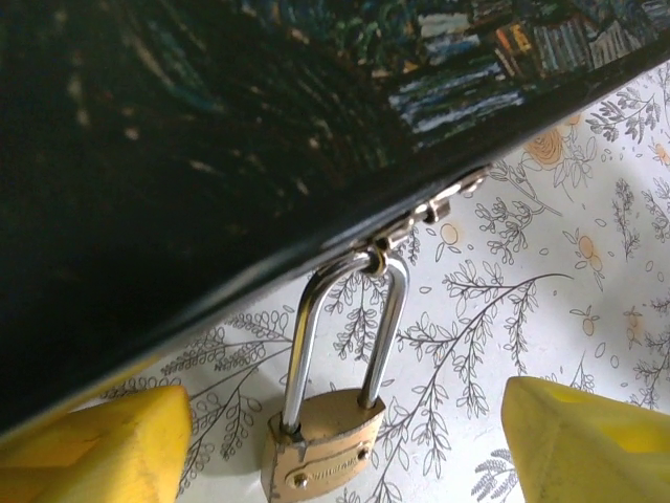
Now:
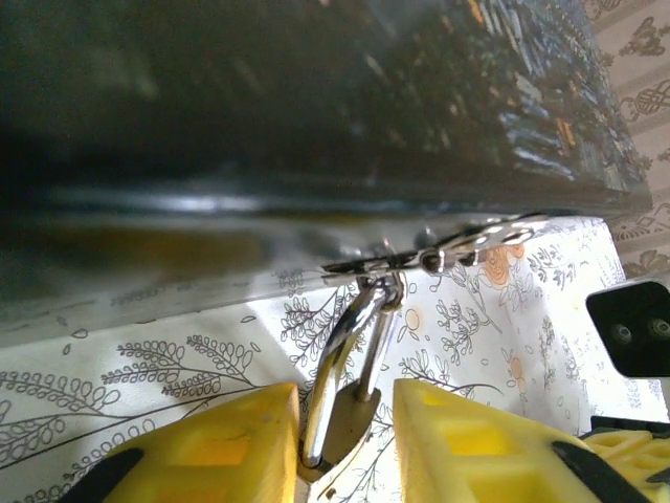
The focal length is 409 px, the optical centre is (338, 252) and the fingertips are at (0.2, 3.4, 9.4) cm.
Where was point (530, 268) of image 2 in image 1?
[591, 131]
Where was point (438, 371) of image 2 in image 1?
[488, 276]
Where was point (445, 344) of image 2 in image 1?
[492, 247]
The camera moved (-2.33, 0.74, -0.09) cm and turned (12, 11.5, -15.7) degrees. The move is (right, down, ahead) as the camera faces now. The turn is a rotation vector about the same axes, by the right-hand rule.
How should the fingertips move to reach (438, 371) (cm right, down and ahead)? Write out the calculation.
In image 1: (488, 276)
Lens distortion: small
Corrected for the turn = (488, 276) rotated by (-12, -11.5, 15.7) degrees = (382, 389)
Parallax in x = 382 − 438 = -56 px
Pixels from centre = 382 − 338 = 44 px
Depth = (focal length × move right − pixels from centre × move ahead) / parallax = (409 × (-2.33) − 44 × (-0.09)) / (-56) = (-952.97 − (-3.96)) / (-56) = -949.01 / (-56) = 16.9 cm
Right of the camera = (x − centre x) × depth / focal length = (438 − 338) × 16.9 / 409 = 4.1 cm
Down from the camera = (y − centre y) × depth / focal length = (371 − 252) × 16.9 / 409 = 4.9 cm
Offset = (right, down, depth) − fingertips = (4.1, 4.9, 16.9) − (0.2, 3.4, 9.4) = (3.9, 1.5, 7.5) cm
Between the fingers? no
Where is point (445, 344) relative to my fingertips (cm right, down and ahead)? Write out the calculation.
In image 1: (492, 247)
Lens distortion: small
Corrected for the turn = (492, 247) rotated by (-12, -11.5, 15.7) degrees = (392, 361)
Parallax in x = 392 − 445 = -53 px
Pixels from centre = 392 − 338 = 54 px
Depth = (focal length × move right − pixels from centre × move ahead) / parallax = (409 × (-2.33) − 54 × (-0.09)) / (-53) = (-952.97 − (-4.86)) / (-53) = -948.11 / (-53) = 17.9 cm
Right of the camera = (x − centre x) × depth / focal length = (445 − 338) × 17.9 / 409 = 4.7 cm
Down from the camera = (y − centre y) × depth / focal length = (344 − 252) × 17.9 / 409 = 4.0 cm
Offset = (right, down, depth) − fingertips = (4.7, 4.0, 17.9) − (0.2, 3.4, 9.4) = (4.5, 0.6, 8.5) cm
Between the fingers? no
